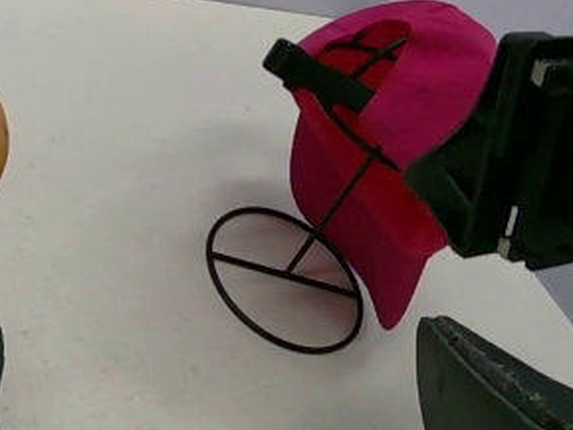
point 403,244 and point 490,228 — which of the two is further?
point 403,244

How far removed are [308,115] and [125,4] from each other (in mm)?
327

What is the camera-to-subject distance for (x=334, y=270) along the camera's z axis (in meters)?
0.668

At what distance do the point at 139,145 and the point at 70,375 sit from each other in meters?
0.237

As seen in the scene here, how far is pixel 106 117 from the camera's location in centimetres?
64.7

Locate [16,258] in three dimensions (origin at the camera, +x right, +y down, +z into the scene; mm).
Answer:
(-178, 29, 506)

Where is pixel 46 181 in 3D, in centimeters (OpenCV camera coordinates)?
(-17.7, -2.5, 56.6)

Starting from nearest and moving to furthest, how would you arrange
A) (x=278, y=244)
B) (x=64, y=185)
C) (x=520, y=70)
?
1. (x=520, y=70)
2. (x=64, y=185)
3. (x=278, y=244)

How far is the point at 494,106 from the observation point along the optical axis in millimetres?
335

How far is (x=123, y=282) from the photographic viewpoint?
21.26 inches

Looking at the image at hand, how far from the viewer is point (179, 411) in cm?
49.3

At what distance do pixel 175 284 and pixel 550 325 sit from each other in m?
0.417

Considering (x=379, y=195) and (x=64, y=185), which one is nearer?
(x=379, y=195)

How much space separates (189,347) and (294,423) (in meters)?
0.089

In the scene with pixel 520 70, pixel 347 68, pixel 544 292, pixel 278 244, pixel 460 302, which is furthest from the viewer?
pixel 544 292

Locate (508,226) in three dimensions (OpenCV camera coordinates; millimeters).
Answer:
(97, 5, 349)

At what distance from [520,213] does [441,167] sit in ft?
0.185

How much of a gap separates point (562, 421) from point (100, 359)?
0.427 metres

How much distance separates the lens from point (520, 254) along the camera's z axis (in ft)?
1.124

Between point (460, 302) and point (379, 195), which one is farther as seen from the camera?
point (460, 302)

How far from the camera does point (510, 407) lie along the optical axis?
100 millimetres

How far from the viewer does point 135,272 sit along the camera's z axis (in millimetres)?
551

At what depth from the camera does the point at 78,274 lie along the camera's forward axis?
20.58 inches
